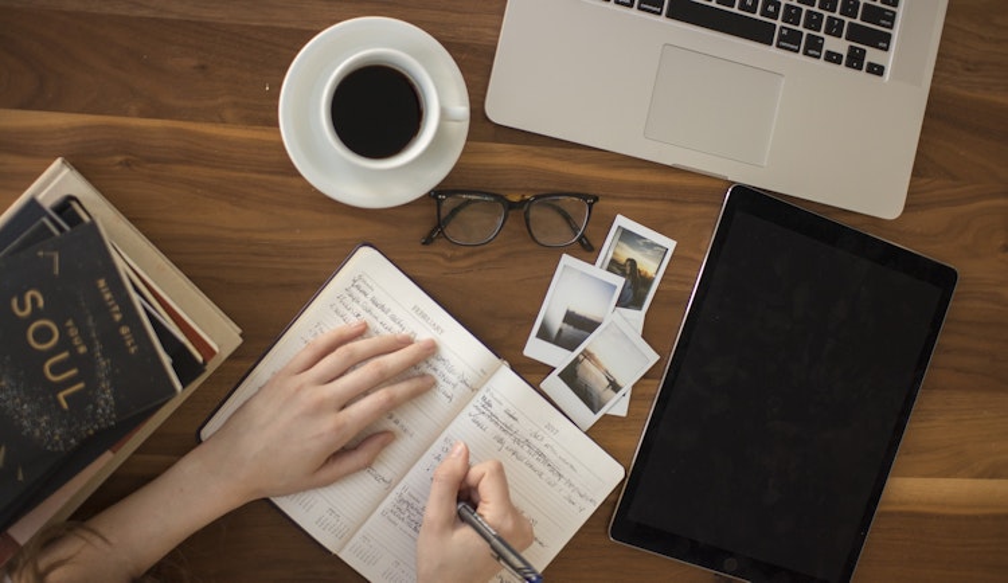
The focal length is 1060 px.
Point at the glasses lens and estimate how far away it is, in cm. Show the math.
Pixel: (471, 218)
Edge pixels: (441, 219), (506, 215)
Apparent span = sqrt((506 - 441)^2 + (219 - 215)^2) = 65 px
Physical span: about 5.3 cm
Depth = focal length * physical span / apparent span = 1060 * 5.3 / 65 = 86.4 cm
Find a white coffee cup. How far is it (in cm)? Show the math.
Pixel: (383, 113)
Edge pixels: (317, 105), (468, 112)
Apparent span = sqrt((468 - 317)^2 + (112 - 105)^2) = 151 px
Physical span: about 11.4 cm
Depth = focal length * physical span / apparent span = 1060 * 11.4 / 151 = 80.0 cm
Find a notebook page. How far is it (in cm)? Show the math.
Pixel: (407, 421)
Edge pixels: (327, 547), (405, 276)
Apparent span = sqrt((405 - 327)^2 + (547 - 276)^2) = 282 px
Physical span: about 23.1 cm
Depth = focal length * physical span / apparent span = 1060 * 23.1 / 282 = 86.8 cm
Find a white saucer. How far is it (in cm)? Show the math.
Pixel: (313, 124)
Edge pixels: (346, 20), (386, 207)
Apparent span = sqrt((386 - 346)^2 + (207 - 20)^2) = 191 px
Physical span: about 14.4 cm
Depth = focal length * physical span / apparent span = 1060 * 14.4 / 191 = 79.9 cm
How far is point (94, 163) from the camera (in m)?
0.83
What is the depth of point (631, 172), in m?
0.89
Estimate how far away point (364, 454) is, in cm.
84.8
